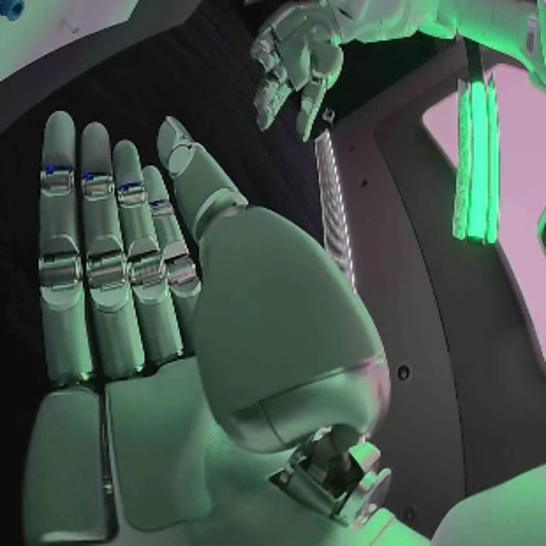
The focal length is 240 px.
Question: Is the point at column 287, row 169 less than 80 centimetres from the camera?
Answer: no

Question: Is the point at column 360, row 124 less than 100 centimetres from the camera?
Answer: no

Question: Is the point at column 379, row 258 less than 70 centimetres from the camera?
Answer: no

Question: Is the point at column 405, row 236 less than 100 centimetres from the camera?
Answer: no

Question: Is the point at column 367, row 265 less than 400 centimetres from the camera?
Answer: yes

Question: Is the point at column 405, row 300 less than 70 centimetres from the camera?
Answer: no

